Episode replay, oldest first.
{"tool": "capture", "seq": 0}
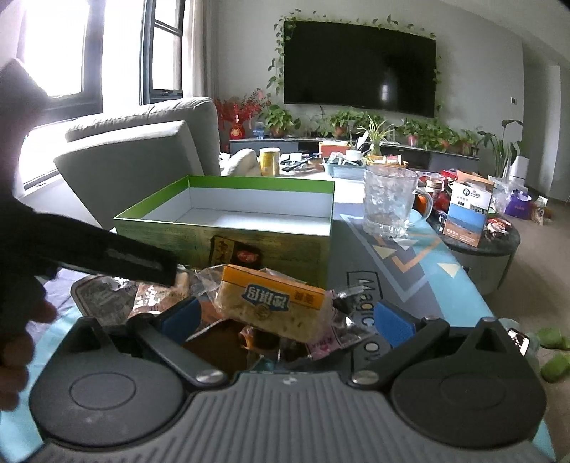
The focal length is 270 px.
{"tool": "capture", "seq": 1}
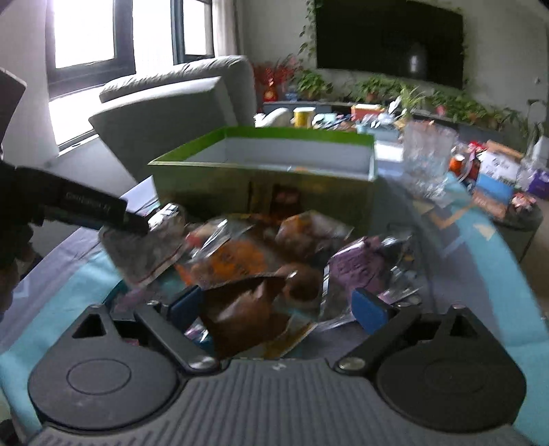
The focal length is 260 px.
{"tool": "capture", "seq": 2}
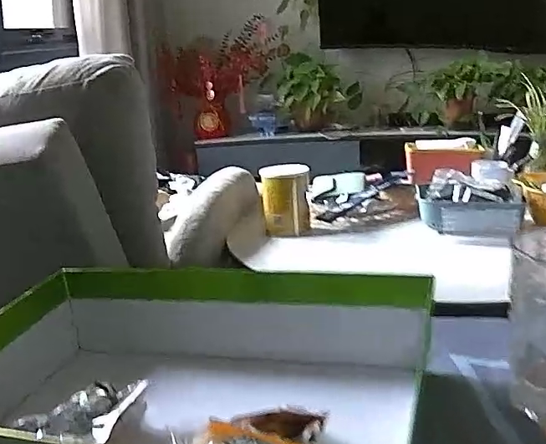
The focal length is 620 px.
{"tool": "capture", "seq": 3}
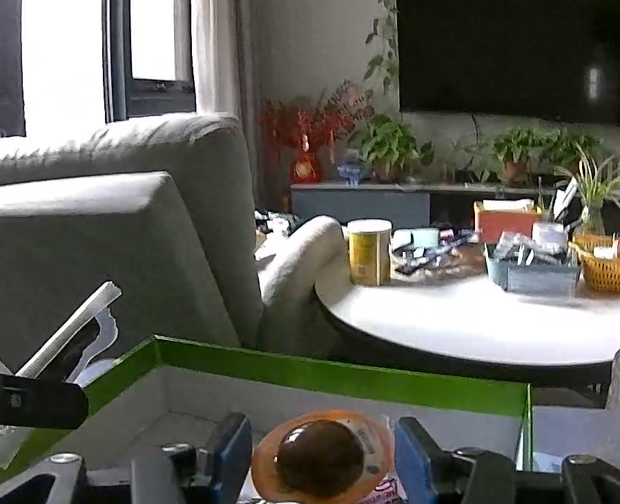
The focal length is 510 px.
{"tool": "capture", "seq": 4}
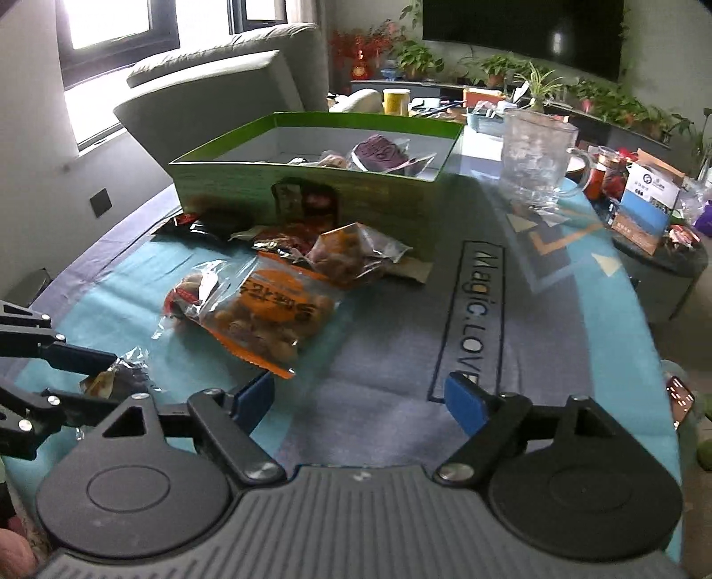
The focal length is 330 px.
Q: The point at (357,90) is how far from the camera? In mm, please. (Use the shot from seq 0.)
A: 2300mm
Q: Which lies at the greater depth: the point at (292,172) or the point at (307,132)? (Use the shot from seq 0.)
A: The point at (307,132)
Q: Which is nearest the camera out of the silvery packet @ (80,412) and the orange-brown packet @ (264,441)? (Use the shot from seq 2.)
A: The orange-brown packet
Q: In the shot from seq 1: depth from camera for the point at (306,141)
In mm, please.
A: 421mm
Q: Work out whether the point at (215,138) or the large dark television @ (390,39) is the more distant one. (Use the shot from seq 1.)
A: The large dark television @ (390,39)
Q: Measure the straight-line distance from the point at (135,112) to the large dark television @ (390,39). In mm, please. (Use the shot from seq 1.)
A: 2473mm
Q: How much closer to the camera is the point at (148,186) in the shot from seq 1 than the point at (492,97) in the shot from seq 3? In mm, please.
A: 1949mm
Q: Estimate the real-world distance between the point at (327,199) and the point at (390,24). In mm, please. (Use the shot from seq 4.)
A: 2566mm
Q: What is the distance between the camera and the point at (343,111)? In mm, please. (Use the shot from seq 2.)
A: 2576mm
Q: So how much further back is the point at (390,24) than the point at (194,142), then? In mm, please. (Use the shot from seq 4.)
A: 1105mm
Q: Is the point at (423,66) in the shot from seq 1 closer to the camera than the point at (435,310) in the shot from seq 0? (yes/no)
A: No
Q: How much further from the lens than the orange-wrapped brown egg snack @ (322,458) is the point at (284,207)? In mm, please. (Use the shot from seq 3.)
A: 2513mm
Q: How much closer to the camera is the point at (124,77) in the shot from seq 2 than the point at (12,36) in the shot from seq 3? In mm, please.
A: 542mm
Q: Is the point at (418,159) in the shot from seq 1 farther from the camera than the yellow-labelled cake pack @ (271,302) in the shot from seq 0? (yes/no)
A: Yes
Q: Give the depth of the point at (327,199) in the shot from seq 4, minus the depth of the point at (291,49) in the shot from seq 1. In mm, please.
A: -1914mm
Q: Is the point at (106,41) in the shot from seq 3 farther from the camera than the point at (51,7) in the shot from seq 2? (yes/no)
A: No
